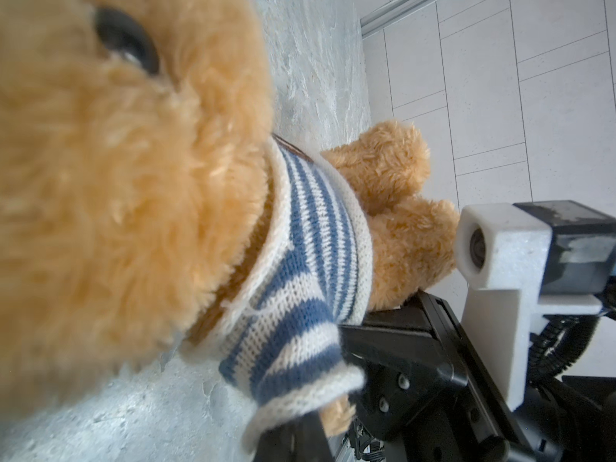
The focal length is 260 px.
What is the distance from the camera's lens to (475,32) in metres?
0.639

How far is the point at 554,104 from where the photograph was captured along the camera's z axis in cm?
58.4

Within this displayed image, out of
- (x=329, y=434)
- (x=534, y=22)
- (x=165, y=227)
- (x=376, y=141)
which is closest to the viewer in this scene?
(x=165, y=227)

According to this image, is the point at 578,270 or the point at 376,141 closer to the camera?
the point at 578,270

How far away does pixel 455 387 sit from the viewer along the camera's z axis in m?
0.128

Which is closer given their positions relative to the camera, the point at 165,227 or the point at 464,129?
the point at 165,227

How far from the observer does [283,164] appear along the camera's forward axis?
9.3 cm

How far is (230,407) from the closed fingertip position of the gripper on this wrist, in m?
0.114

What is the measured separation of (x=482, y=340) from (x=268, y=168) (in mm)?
141

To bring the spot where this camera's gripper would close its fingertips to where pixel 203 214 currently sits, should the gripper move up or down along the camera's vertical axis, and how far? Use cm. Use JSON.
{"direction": "up", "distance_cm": 6.0}

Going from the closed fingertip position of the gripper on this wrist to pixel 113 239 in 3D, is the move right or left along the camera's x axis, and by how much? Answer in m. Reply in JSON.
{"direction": "left", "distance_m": 0.034}

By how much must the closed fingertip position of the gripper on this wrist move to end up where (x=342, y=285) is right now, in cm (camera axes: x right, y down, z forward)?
(2.3, -3.1, 3.4)

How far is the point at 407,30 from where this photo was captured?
2.300 ft

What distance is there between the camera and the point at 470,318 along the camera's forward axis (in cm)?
15.6

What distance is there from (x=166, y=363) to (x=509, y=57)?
818 millimetres

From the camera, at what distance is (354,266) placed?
0.129 m

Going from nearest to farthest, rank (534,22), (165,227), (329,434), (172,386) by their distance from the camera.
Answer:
(165,227)
(329,434)
(172,386)
(534,22)

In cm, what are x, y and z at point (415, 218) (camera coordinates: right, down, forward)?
(6.8, -0.7, 17.1)

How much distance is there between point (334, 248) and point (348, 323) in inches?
2.11

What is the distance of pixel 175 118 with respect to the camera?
0.197 feet

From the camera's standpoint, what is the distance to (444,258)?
0.173 metres

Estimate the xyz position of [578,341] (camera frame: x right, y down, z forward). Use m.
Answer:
(0.136, 0.053, 0.137)

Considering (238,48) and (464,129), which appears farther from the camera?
(464,129)

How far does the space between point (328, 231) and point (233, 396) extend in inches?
5.65

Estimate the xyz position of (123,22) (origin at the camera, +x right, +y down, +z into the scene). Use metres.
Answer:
(-0.041, -0.043, 0.057)

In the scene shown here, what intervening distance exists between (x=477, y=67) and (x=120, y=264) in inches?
31.76

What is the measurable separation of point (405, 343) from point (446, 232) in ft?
0.241
